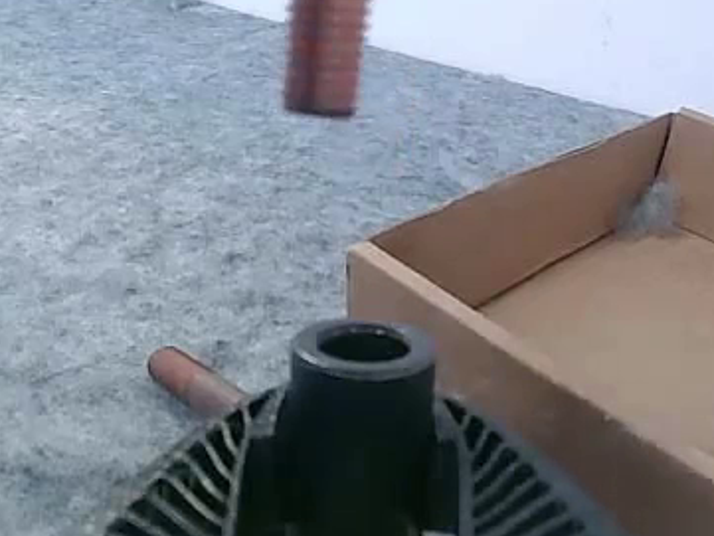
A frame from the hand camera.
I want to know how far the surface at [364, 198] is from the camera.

about 0.320m

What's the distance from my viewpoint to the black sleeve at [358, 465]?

about 0.119m

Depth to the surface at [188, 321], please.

about 0.256m

